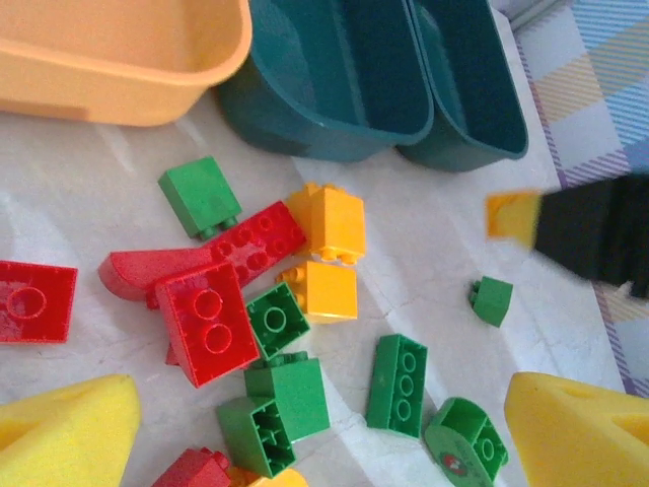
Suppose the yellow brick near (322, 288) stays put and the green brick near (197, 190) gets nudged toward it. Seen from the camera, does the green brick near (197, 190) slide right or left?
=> right
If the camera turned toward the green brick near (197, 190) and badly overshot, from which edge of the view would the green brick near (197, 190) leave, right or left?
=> right
